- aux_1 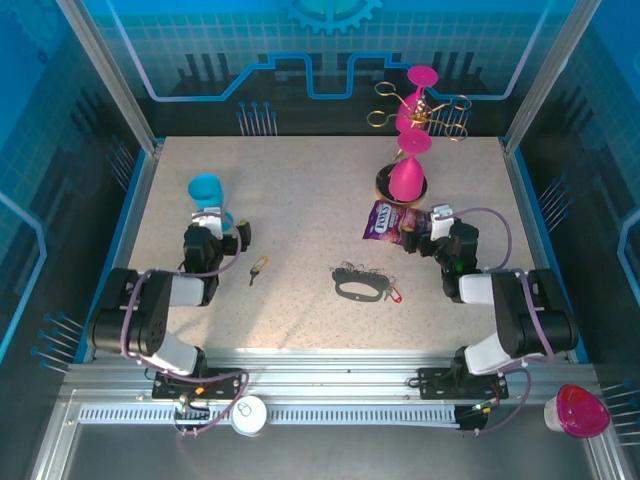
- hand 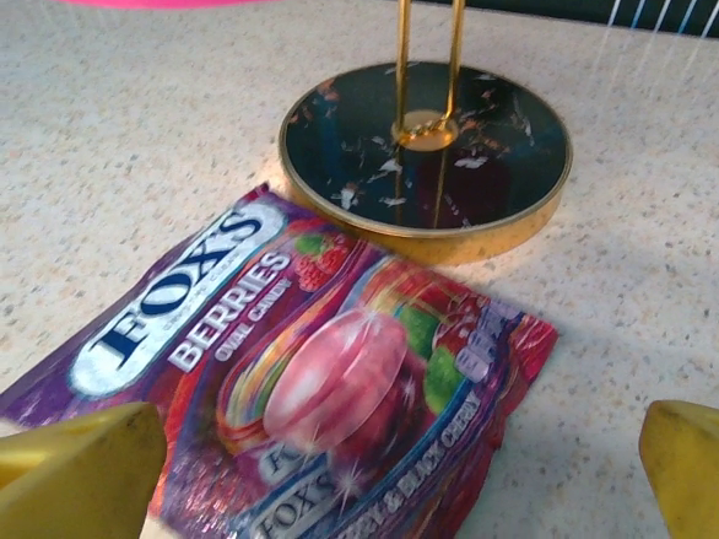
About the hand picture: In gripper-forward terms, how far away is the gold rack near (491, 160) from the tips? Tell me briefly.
About 167 mm, forward only.

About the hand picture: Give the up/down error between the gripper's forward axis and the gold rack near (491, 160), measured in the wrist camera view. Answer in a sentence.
Go 6 mm up.

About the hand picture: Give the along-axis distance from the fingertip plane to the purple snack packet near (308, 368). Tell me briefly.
Estimated 51 mm.

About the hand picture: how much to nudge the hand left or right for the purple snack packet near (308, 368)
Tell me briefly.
Something like 29 mm left.

